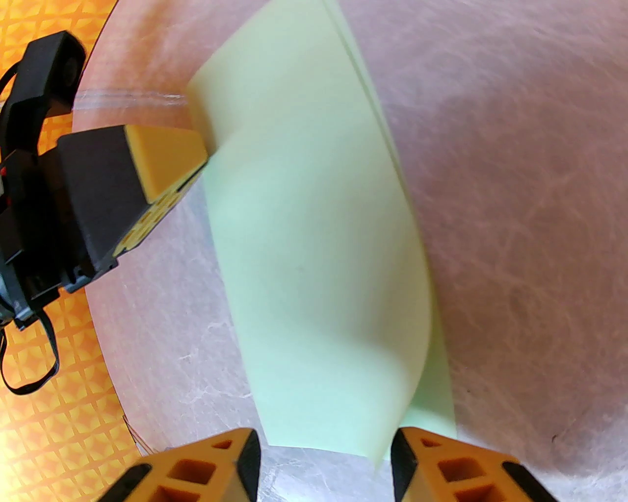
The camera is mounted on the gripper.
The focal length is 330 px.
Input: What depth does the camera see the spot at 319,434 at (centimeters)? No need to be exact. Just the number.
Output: 14
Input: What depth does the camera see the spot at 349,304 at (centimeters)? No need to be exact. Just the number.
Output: 11
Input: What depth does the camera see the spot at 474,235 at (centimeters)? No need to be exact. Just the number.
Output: 8
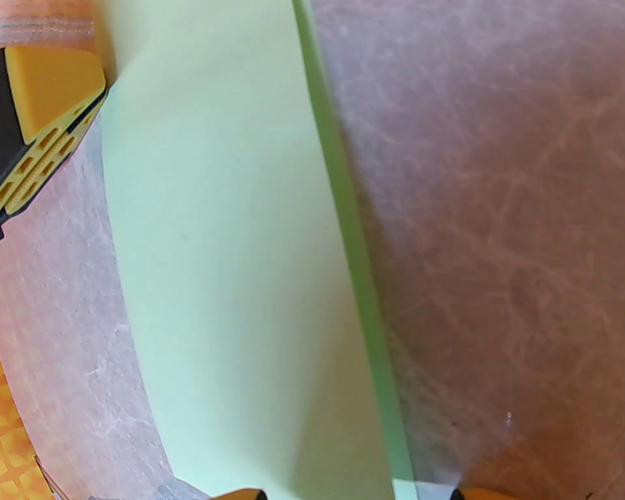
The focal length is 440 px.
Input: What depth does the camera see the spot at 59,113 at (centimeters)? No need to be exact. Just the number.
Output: 11
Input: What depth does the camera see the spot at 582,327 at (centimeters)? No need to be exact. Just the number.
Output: 6
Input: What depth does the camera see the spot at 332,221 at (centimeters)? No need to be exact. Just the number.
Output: 9
